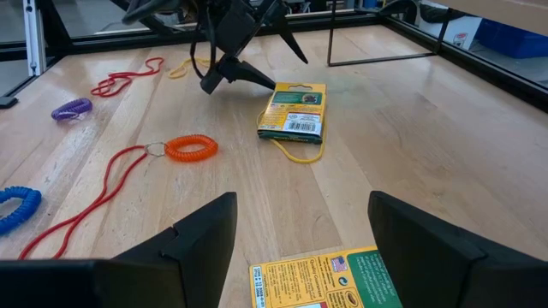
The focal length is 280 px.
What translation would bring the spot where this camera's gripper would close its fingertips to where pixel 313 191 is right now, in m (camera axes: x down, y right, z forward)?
(0.013, 0.024, 0.146)

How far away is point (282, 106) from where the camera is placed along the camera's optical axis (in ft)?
1.147

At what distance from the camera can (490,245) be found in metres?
0.064

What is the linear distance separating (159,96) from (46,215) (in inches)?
9.07

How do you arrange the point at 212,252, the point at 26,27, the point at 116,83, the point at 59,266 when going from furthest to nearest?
1. the point at 26,27
2. the point at 116,83
3. the point at 212,252
4. the point at 59,266

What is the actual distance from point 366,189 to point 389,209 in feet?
0.558

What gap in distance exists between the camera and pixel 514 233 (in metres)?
0.211

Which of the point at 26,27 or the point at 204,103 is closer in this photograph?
the point at 204,103

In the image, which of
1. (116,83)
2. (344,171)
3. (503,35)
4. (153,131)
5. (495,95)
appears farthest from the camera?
(503,35)

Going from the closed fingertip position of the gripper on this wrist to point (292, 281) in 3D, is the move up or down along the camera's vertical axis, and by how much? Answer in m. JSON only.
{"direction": "down", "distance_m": 0.062}

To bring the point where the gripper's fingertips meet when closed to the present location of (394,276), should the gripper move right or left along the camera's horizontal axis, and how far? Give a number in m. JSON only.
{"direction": "right", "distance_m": 0.027}

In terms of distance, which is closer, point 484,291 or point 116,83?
point 484,291

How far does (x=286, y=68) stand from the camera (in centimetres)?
48.4

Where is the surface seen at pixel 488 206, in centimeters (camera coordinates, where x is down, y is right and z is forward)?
(4.2, 17.8, 23.2)

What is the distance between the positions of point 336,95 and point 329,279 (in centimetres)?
28.0

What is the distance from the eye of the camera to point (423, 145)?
0.985 ft

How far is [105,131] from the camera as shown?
350 millimetres

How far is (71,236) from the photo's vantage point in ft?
0.744

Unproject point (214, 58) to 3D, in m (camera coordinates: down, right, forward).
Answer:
(-0.123, -0.077, 0.349)

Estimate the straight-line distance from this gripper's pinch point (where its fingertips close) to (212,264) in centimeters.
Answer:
4.3

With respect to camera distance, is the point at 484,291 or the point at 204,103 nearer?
the point at 484,291

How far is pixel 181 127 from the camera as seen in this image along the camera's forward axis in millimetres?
350

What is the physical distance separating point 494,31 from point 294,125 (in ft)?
10.634

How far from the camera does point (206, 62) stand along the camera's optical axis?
1.736 ft

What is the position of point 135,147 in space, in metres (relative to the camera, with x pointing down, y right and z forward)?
(-0.010, -0.161, 0.319)

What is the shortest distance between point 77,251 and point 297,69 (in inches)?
15.52

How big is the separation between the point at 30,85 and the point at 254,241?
521 millimetres
